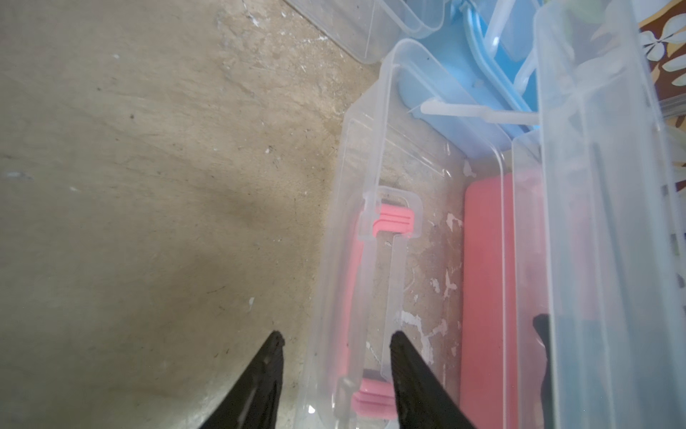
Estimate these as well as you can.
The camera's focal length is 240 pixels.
Please compare pixel (x=241, y=181) and pixel (x=438, y=196) and say which is nearer to the camera.
a: pixel (x=438, y=196) b: pixel (x=241, y=181)
b: pixel (x=241, y=181)
How much distance separates the camera from pixel (x=149, y=151)?
a: 11 cm b: 22 cm
a: 11 cm
Seen from the camera, which is farther off, pixel (x=197, y=52) or pixel (x=402, y=262)?
a: pixel (x=402, y=262) b: pixel (x=197, y=52)
a: pixel (x=402, y=262)
In this picture, how far from the camera is pixel (x=273, y=355)?
a: 8 cm b: 4 cm c: 5 cm d: 3 cm
a: 8 cm
